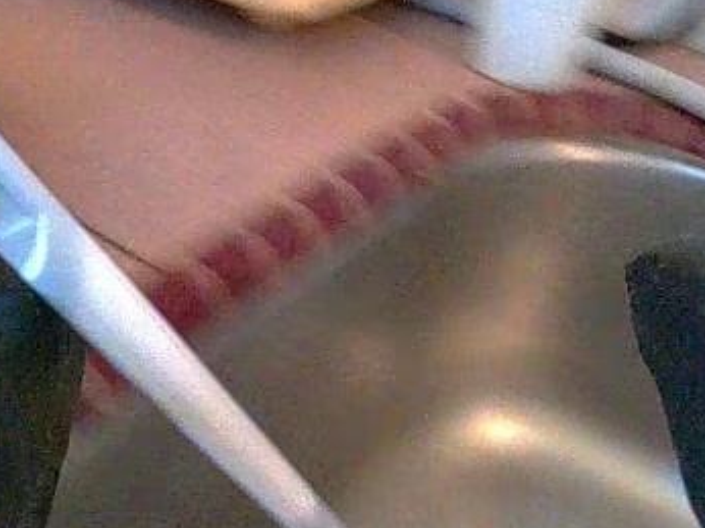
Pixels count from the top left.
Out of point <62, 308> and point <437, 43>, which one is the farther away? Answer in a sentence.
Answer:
Of the pair point <62, 308> and point <437, 43>, the one farther out is point <437, 43>.
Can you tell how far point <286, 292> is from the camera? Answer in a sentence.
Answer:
Seen from the camera, point <286, 292> lies at a depth of 8.1 inches.
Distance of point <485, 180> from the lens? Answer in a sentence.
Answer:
Relative to the camera, point <485, 180> sits at a depth of 10.8 inches.
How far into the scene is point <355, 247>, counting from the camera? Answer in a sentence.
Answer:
Measured from the camera, point <355, 247> is 9.0 inches away.
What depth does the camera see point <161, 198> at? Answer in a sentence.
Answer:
Looking through the camera, point <161, 198> is about 8.1 inches away.
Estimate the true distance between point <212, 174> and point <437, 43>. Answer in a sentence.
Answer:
The distance from point <212, 174> to point <437, 43> is 5.2 inches.
